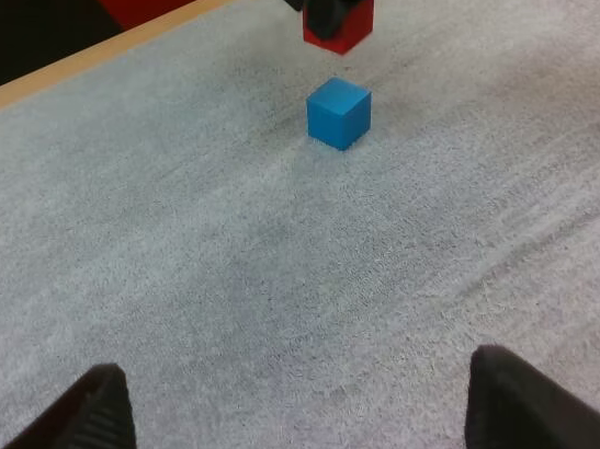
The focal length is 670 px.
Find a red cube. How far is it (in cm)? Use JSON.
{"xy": [357, 24], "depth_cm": 47.5}
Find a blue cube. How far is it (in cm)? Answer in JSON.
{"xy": [339, 112], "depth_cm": 54.8}
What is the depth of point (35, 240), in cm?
54.0
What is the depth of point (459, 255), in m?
0.48
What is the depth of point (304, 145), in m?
0.59
